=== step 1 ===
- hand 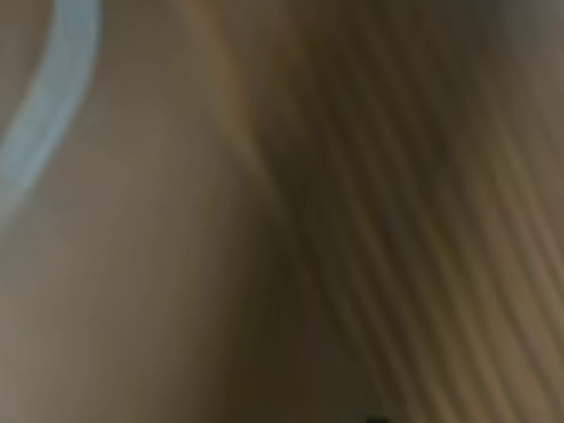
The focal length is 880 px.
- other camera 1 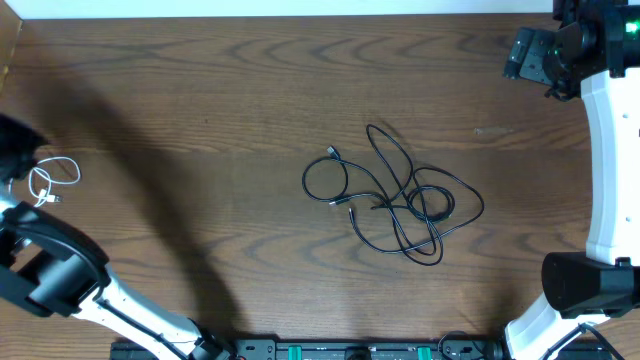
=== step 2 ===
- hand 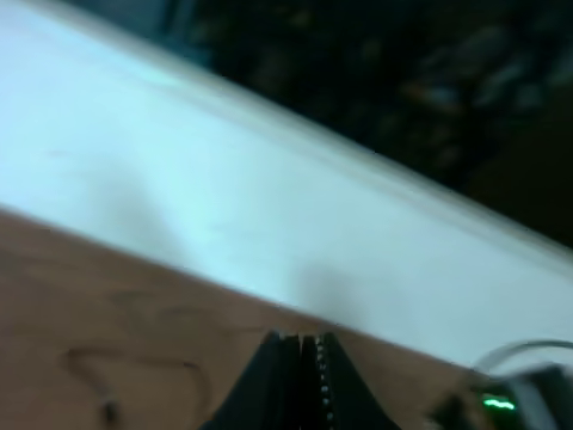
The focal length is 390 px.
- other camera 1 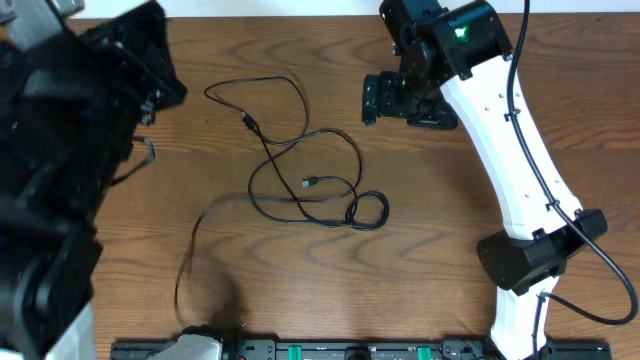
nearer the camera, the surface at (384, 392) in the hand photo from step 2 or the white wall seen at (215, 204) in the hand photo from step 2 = the white wall seen at (215, 204) in the hand photo from step 2
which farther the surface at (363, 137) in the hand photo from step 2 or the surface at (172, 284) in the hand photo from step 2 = the surface at (363, 137) in the hand photo from step 2
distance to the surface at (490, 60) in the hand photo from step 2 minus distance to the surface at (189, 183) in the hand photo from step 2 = 31.5cm
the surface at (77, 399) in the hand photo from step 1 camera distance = 25.0cm
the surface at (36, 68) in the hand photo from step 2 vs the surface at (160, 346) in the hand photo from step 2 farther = the surface at (160, 346) in the hand photo from step 2
